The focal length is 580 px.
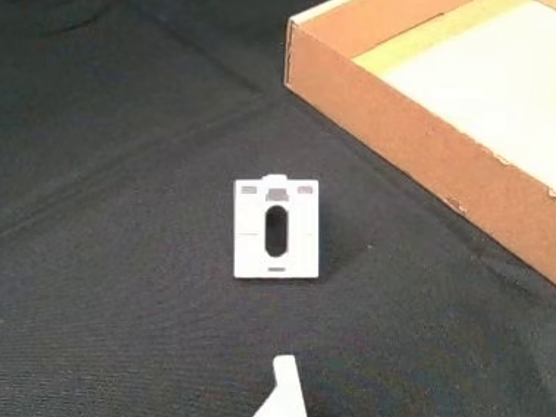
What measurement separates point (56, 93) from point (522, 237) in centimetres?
24.5

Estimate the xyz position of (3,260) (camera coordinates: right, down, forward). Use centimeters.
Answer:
(-11.8, 2.2, 23.7)

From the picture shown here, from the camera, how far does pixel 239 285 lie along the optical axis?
238 millimetres

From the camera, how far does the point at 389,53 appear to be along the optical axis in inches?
14.09

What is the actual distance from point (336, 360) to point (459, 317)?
0.181 feet

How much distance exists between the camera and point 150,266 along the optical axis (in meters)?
0.241

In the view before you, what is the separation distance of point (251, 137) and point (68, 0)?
0.177 meters

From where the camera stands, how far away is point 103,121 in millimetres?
302

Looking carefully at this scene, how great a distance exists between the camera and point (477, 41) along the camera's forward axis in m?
0.372

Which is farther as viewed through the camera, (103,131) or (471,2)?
(471,2)

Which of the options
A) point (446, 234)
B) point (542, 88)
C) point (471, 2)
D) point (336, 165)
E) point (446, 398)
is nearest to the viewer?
point (446, 398)

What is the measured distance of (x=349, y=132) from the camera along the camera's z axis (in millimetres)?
307

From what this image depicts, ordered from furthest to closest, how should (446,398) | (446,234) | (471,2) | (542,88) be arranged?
(471,2), (542,88), (446,234), (446,398)

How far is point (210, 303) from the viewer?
23.2 cm

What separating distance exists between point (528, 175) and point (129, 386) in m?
0.173

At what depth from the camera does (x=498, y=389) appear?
0.216 meters

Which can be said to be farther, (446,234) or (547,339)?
(446,234)

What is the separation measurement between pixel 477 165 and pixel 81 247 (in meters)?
0.172

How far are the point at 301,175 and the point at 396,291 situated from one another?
76 millimetres

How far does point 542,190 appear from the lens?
234 mm

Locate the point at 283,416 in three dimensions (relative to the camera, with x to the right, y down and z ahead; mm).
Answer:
(2, 61, 165)

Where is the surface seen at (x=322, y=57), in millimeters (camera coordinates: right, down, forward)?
(21, -74, 296)

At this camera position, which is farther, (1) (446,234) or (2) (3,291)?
(1) (446,234)
